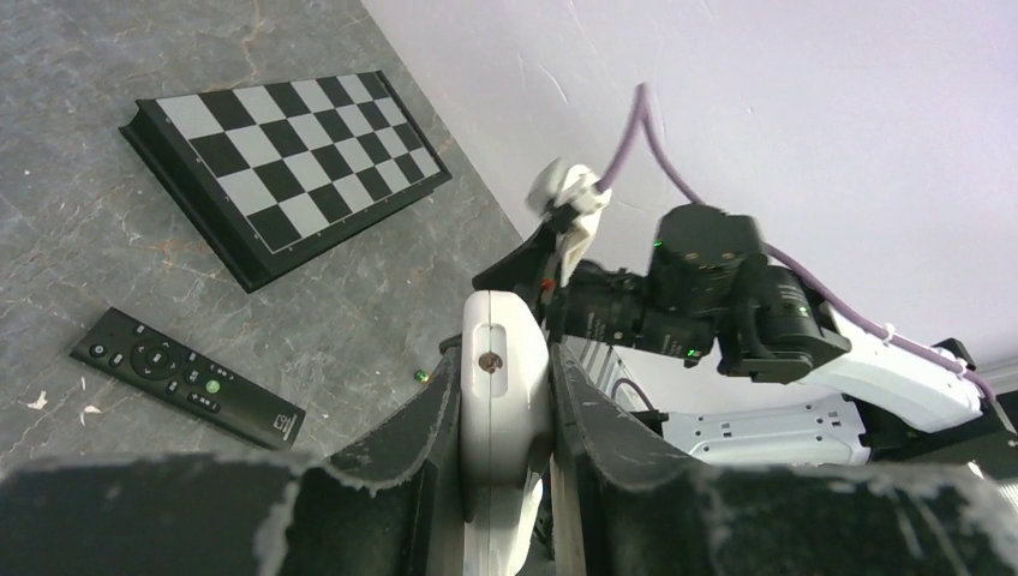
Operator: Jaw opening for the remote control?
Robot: It's about 3.8 centimetres across.
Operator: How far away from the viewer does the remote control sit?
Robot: Roughly 32.8 centimetres.
